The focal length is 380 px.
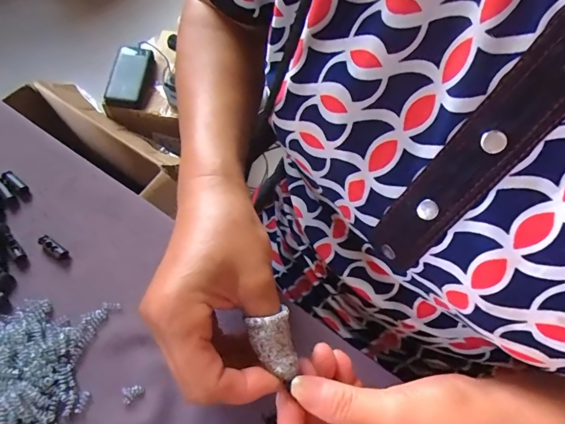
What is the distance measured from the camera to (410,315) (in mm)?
261

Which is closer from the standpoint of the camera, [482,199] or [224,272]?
[482,199]

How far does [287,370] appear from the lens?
0.694 ft

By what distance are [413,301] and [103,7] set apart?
151.5 centimetres

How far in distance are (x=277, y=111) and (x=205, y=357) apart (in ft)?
0.494

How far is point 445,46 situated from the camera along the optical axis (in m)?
0.175

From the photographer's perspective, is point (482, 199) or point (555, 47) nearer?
point (555, 47)

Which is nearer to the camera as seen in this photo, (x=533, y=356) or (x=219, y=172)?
(x=533, y=356)

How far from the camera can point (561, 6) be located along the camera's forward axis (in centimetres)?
14.1

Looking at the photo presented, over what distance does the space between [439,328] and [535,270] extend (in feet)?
0.330

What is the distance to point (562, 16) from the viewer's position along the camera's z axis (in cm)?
14.1

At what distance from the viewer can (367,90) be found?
0.196 m

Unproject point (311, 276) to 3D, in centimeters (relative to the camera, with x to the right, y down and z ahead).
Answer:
(2.5, 5.6, 33.0)

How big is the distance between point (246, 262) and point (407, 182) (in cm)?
9.5

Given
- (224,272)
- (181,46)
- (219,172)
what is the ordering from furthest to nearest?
1. (181,46)
2. (219,172)
3. (224,272)

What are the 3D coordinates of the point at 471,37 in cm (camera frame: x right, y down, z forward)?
(8.0, -7.4, 16.2)

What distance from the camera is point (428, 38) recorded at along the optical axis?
178mm

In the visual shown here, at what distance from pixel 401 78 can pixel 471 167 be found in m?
0.055

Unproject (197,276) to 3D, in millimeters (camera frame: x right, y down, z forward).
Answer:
(-43, 33, 194)

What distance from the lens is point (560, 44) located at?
0.144 m

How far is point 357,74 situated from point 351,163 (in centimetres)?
4.7

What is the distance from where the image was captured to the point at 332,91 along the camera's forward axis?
0.681 ft

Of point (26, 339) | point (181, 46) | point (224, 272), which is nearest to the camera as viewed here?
point (224, 272)
